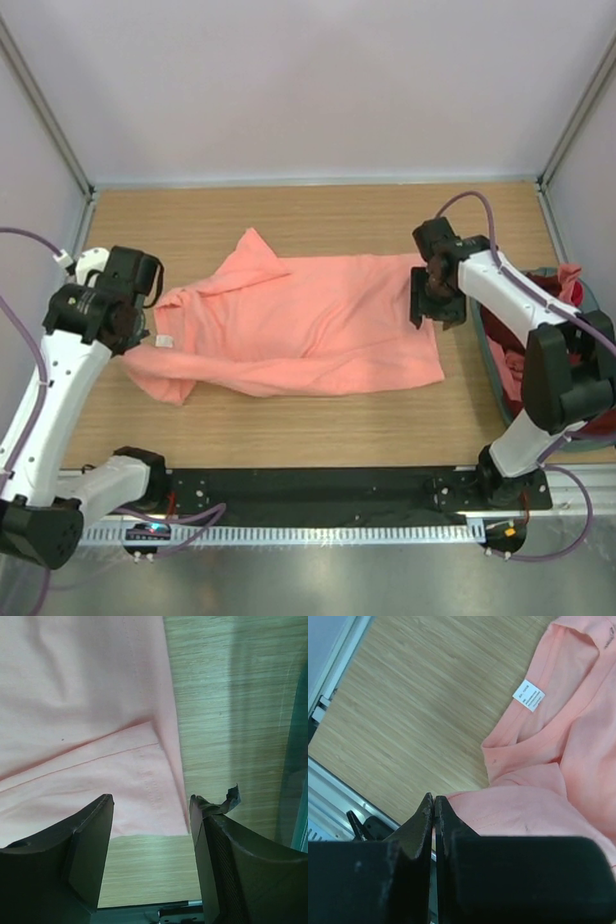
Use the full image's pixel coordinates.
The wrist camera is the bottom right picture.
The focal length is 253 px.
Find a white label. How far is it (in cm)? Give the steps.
Position in the image: (529, 695)
Opposite edges: (518, 687), (539, 703)
Apparent span = √((539 - 518)² + (703 - 687)²) = 26 px
Actual span ≈ 3.3 cm
Distance = focal length · actual span / apparent span = 253 · 3.3 / 26 = 32.1 cm
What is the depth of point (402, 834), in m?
0.090
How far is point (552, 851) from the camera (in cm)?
3.4
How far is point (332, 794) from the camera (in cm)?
40.0
